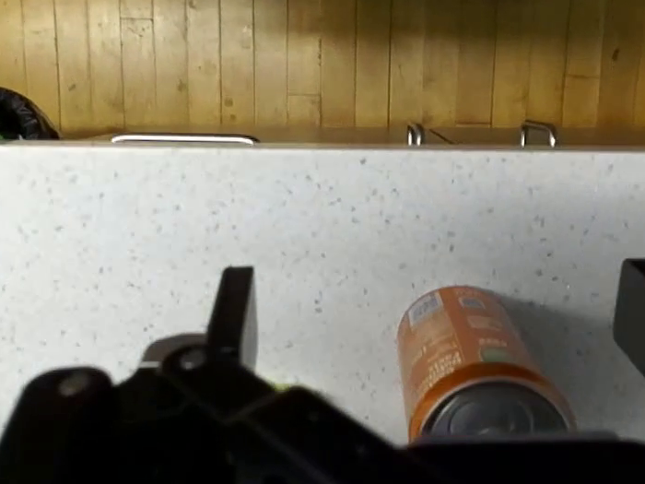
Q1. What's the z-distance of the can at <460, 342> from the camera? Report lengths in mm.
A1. ~261 mm

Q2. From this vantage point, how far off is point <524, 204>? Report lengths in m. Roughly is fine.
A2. ~0.32 m

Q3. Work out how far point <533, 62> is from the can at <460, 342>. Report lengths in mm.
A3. ~1003 mm

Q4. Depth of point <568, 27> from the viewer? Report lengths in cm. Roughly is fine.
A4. ~114 cm

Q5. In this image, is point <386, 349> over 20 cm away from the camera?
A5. Yes

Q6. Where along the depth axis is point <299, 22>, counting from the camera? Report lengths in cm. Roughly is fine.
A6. ~115 cm

